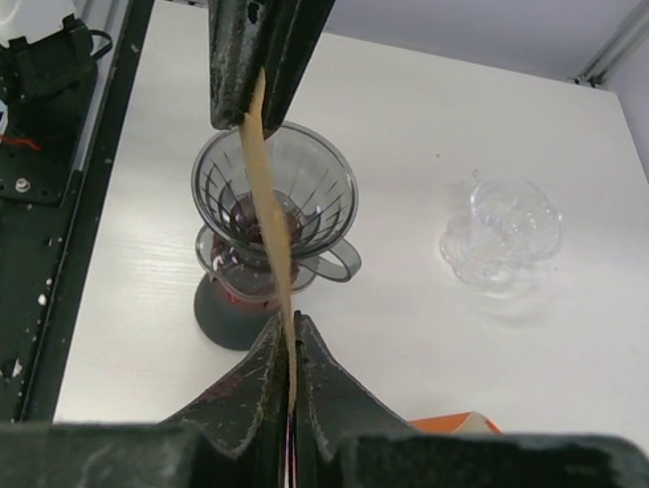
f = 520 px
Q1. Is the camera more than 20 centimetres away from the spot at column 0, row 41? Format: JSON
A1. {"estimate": true}

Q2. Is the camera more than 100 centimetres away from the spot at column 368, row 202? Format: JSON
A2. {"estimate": false}

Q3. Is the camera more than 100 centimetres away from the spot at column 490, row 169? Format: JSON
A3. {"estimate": false}

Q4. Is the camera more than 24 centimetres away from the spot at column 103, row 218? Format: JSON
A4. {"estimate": true}

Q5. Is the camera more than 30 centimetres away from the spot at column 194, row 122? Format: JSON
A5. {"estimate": true}

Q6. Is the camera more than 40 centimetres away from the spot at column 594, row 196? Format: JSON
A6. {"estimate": true}

